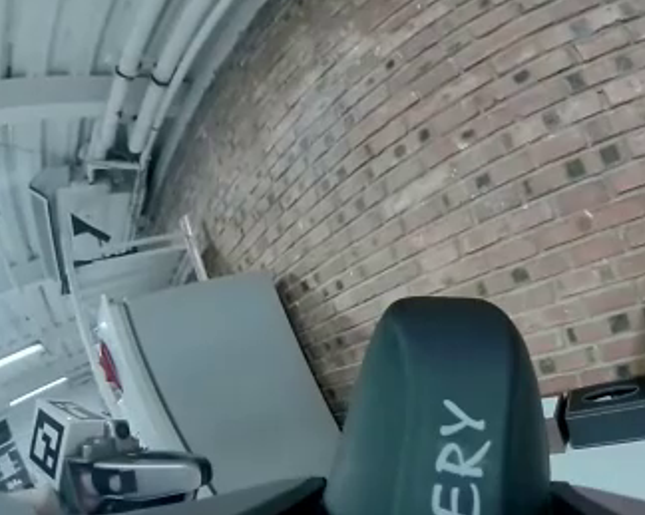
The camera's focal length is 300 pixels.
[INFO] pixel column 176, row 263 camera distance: 1.806 m
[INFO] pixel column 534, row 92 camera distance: 0.542 m
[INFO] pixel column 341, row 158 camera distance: 0.970 m
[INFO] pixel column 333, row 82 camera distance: 0.974 m
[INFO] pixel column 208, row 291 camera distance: 1.021 m
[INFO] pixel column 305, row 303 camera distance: 1.177 m
